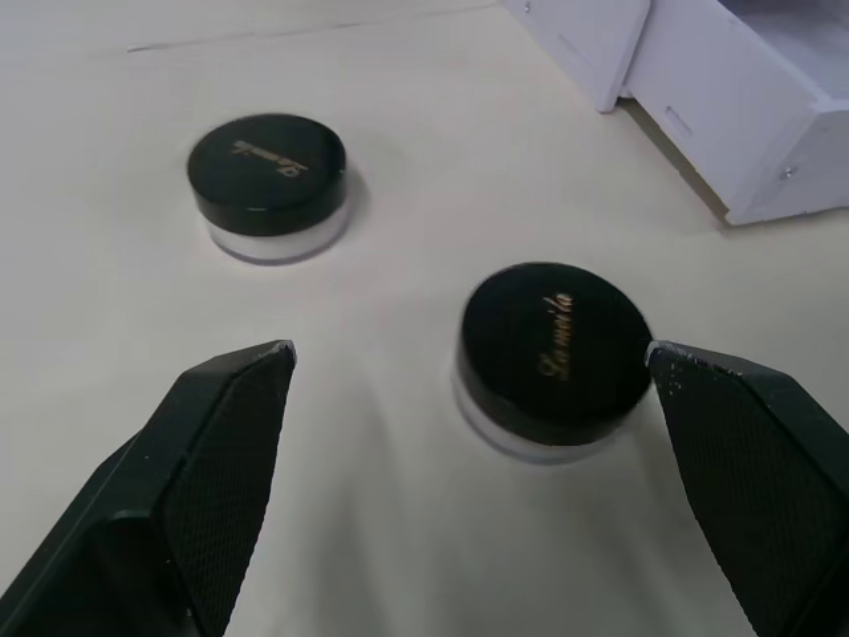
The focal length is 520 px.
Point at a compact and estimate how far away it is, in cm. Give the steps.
Pixel: (267, 173)
Endpoints: (193, 192), (344, 185)
Apparent size = sqrt((344 - 193)^2 + (192 - 185)^2) = 151 px
Physical size: about 4.8 cm
Depth = focal length * physical size / apparent size = 520 * 4.8 / 151 = 16.5 cm
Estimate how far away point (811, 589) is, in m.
0.060
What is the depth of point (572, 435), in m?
0.127
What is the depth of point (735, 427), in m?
0.074
